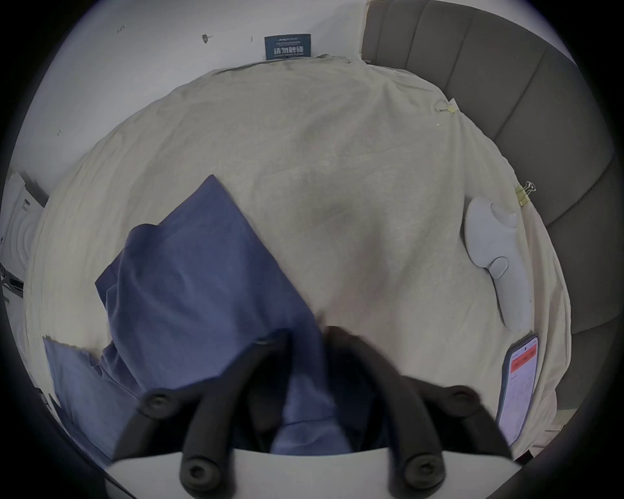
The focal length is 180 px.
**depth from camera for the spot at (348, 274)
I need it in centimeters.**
11.7

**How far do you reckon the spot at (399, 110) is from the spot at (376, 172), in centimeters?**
15.8

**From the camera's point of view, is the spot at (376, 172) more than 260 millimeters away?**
No

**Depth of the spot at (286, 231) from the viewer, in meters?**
0.128

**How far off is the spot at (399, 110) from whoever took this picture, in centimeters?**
19.7

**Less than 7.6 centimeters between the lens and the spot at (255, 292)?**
No

